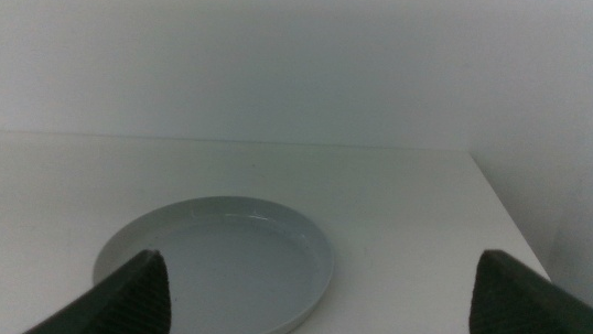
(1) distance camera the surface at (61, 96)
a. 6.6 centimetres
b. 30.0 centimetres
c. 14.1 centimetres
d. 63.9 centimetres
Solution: d
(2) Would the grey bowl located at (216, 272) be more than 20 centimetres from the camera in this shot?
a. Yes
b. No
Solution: a
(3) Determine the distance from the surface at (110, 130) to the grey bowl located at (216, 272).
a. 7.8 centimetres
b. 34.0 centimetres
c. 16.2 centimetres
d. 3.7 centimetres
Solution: b
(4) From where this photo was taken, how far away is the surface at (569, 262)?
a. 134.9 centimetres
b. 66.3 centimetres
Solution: b
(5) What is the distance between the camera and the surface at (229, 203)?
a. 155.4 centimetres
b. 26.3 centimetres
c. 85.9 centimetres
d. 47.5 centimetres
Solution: d
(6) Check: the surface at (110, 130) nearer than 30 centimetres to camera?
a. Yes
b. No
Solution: b
